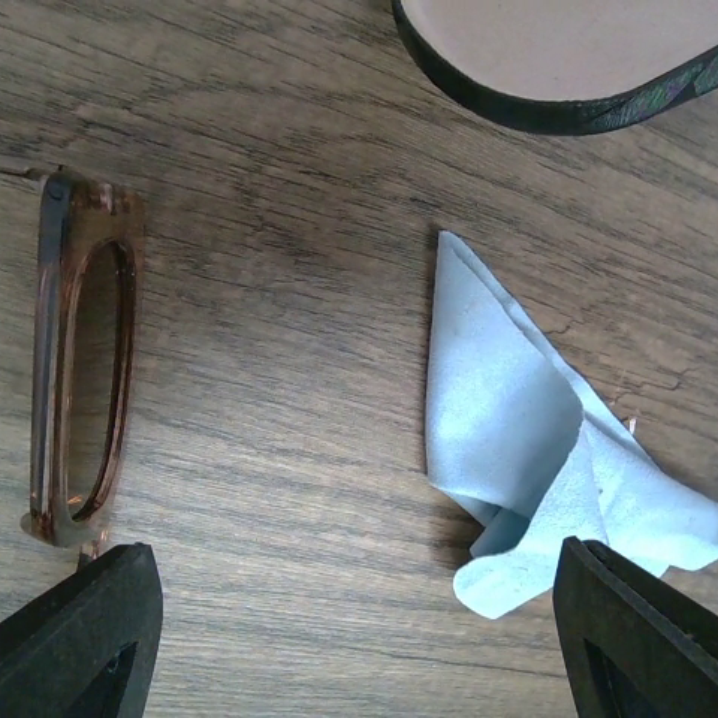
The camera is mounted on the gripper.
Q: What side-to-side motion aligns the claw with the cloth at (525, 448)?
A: 4.2 cm to the right.
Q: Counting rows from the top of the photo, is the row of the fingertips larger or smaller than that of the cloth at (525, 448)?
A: Larger.
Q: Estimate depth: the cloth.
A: 14.7 cm.
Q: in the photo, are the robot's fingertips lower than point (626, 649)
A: No.
